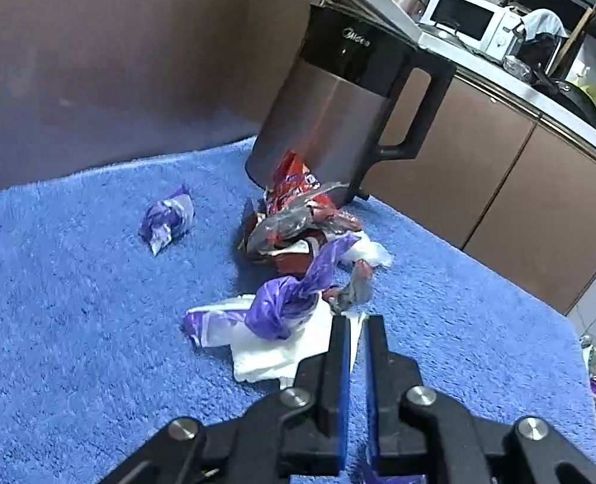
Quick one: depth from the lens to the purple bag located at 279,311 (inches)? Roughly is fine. 8 inches or so.
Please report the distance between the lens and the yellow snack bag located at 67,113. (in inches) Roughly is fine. I don't see any yellow snack bag in this image.
